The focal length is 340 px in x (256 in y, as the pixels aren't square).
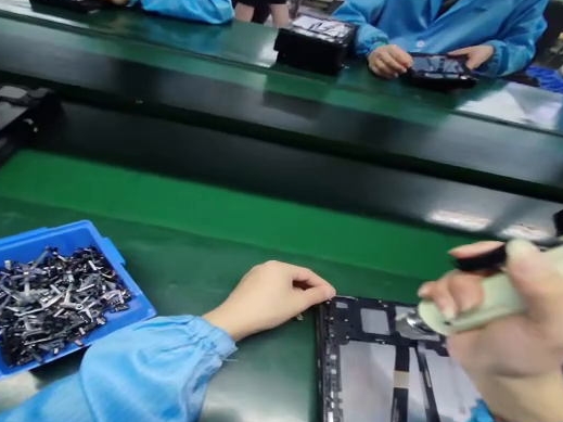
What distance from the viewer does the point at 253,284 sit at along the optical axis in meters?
0.292

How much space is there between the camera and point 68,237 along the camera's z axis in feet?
1.040

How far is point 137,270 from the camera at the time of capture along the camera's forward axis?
34.7 centimetres

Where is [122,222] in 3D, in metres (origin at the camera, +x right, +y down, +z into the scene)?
(-0.189, 0.020, 0.395)

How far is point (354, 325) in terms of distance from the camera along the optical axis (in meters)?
0.317

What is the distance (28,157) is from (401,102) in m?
0.853

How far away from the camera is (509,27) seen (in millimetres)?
1133

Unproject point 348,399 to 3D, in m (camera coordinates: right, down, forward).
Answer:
(0.055, 0.204, 0.258)

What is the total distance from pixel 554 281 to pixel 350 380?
196 mm

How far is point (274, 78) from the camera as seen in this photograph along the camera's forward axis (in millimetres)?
877

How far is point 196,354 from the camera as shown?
0.217 meters

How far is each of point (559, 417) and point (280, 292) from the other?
0.634 ft

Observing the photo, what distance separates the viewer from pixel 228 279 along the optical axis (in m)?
0.365

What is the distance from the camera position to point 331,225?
1.613ft

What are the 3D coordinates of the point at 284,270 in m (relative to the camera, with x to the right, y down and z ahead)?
(0.003, 0.074, 0.306)
